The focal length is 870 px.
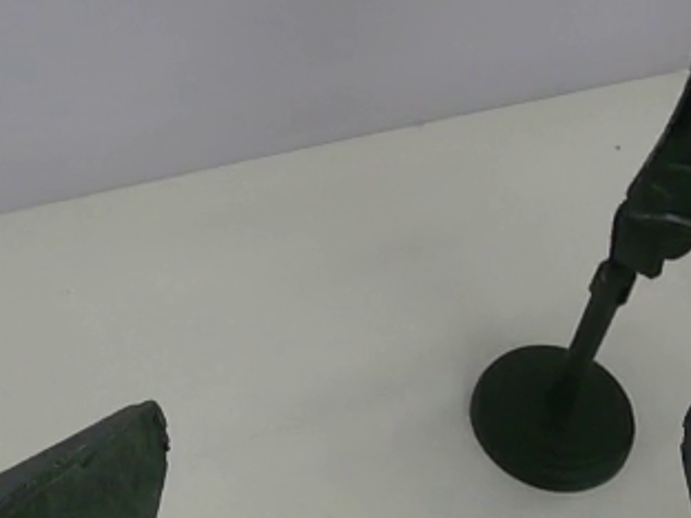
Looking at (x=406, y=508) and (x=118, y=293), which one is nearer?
(x=406, y=508)

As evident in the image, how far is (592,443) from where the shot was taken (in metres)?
0.55

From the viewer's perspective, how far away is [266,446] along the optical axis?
546mm

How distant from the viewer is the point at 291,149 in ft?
2.46

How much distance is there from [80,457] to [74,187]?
23.22 inches

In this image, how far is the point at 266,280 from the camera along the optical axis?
2.113ft

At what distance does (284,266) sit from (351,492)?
0.19 metres

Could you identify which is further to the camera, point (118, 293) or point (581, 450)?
point (118, 293)

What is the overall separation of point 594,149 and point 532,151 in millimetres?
63

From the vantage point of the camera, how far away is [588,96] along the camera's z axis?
2.815 feet

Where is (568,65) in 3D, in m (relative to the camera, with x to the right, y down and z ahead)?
(0.214, -0.185, 0.829)

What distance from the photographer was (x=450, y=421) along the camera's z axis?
22.45 inches

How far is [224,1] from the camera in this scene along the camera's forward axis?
2.066 feet

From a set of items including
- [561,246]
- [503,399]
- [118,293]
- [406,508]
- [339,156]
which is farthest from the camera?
[339,156]

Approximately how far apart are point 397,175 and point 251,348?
0.22m

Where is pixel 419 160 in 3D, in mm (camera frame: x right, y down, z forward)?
(66, -84, 760)

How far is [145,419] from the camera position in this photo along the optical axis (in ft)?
0.47

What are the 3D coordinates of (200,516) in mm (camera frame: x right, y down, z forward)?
(-84, 151, 509)

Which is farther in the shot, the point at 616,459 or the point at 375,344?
the point at 375,344

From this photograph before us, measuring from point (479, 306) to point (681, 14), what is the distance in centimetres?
41.8

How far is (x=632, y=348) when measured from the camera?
2.064 feet

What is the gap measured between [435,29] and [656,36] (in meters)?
0.27

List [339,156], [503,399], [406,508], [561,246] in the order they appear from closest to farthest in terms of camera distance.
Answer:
[406,508]
[503,399]
[561,246]
[339,156]
